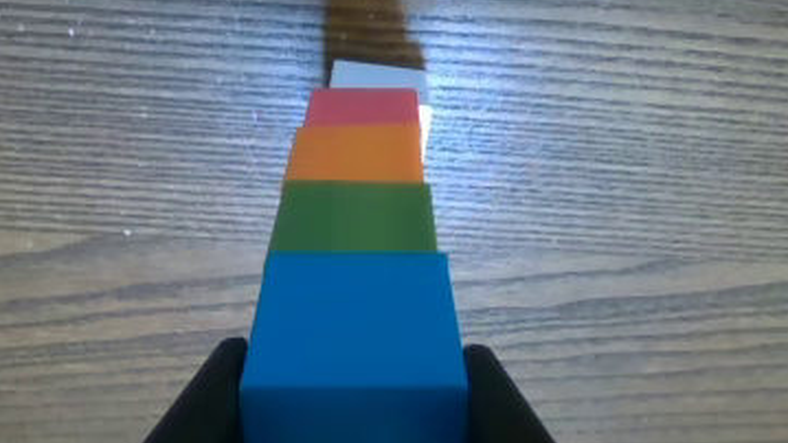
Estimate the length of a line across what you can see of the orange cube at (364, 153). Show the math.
Real span: about 2.3 cm
Opposite edges: (290, 153), (420, 153)
Apparent span = 420 - 290 = 130 px
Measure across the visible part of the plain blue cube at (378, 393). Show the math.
Real span: about 2.4 cm
Opposite edges: (242, 393), (466, 393)
Apparent span = 466 - 242 = 224 px
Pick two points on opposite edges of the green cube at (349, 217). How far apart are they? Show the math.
Real span: about 2.4 cm
Opposite edges: (277, 217), (431, 217)
Apparent span = 431 - 277 = 154 px
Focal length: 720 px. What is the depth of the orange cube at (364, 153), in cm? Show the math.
Distance = focal length * real span / apparent span = 720 * 2.3 / 130 = 12.7 cm
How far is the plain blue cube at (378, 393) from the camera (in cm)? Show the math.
Distance = focal length * real span / apparent span = 720 * 2.4 / 224 = 7.7 cm
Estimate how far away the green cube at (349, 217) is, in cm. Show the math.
Distance = focal length * real span / apparent span = 720 * 2.4 / 154 = 11.2 cm
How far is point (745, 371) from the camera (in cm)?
24.5
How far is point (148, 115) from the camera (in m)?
0.21
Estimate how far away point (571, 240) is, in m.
0.22
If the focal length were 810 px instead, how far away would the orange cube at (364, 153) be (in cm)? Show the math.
Distance = focal length * real span / apparent span = 810 * 2.3 / 130 = 14.3 cm
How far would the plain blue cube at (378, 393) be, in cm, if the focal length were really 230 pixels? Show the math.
Distance = focal length * real span / apparent span = 230 * 2.4 / 224 = 2.5 cm
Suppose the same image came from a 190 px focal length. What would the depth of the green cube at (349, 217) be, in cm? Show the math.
Distance = focal length * real span / apparent span = 190 * 2.4 / 154 = 3.0 cm
